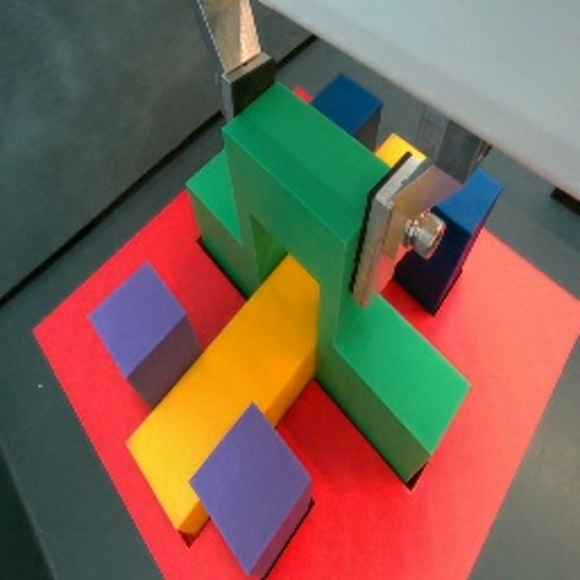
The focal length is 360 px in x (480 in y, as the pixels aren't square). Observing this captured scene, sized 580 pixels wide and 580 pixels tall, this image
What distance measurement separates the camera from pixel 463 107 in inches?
2.50

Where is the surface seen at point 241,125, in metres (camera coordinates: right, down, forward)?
(-0.016, -0.049, 0.139)

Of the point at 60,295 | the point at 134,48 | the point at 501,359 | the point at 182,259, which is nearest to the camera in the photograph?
the point at 501,359

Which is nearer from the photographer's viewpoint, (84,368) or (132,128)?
(84,368)

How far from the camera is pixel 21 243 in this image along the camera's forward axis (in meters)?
0.28

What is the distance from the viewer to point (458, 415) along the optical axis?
180 mm

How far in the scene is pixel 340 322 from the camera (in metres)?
0.15

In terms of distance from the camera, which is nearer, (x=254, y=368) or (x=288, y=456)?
(x=288, y=456)

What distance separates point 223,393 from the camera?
0.16 meters

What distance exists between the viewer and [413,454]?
15.2 centimetres

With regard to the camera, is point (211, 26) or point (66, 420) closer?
point (211, 26)

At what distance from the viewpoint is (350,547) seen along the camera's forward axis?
159mm

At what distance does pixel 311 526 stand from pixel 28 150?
0.969 ft

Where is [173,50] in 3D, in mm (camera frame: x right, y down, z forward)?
(-102, -168, 327)

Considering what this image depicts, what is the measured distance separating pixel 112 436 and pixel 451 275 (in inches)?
7.21

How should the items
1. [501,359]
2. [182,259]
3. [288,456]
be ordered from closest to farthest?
[288,456], [501,359], [182,259]

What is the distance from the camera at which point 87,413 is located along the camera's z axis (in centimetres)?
18.6

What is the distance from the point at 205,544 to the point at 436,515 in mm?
106

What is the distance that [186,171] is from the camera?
0.33 meters

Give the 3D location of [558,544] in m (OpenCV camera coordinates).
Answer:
(0.157, 0.108, 0.201)

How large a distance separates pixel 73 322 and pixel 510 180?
1.161ft

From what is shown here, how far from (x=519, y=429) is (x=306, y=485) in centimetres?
12.6

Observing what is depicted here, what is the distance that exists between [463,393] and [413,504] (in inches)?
1.87
